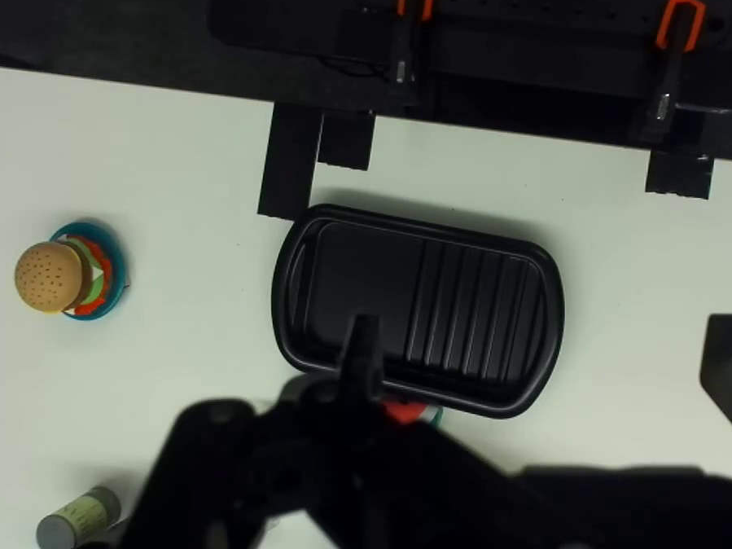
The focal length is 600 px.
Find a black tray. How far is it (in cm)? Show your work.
Position in the image: (460, 287)
Edge pixels: (273, 278), (560, 340)
Size in pixels = sqrt((560 - 273)^2 + (340 - 278)^2) = 294 px
True size ≈ 25.9 cm
Distance = focal length * true size / size in pixels = 600 * 25.9 / 294 = 52.9 cm
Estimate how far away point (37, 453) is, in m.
0.643
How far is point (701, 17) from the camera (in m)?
0.460
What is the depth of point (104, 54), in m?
1.523
